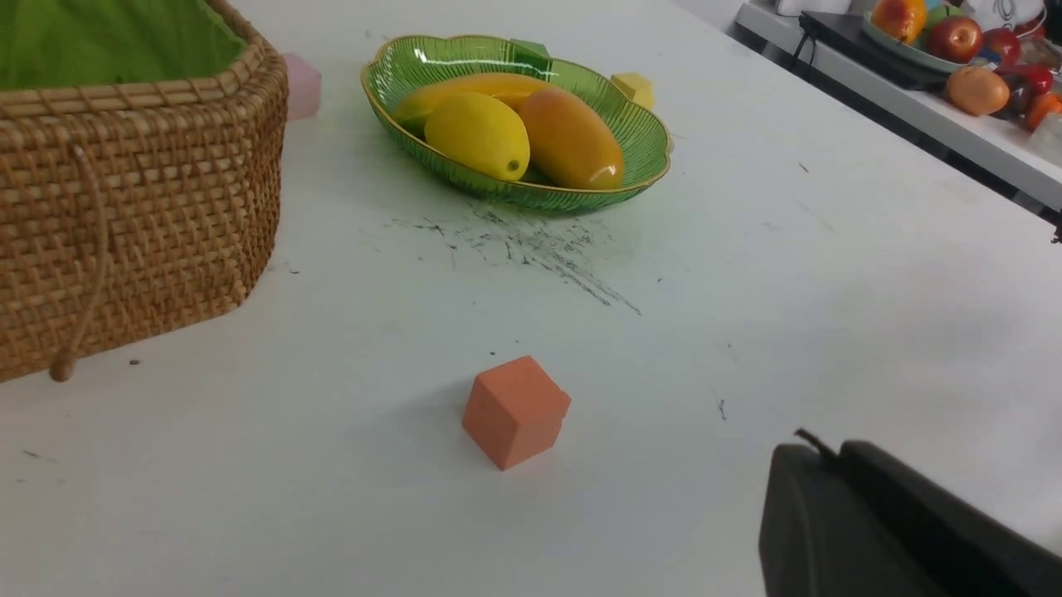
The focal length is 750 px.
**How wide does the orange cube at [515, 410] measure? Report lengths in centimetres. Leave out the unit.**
4.8

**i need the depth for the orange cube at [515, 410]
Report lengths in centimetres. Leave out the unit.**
34.5

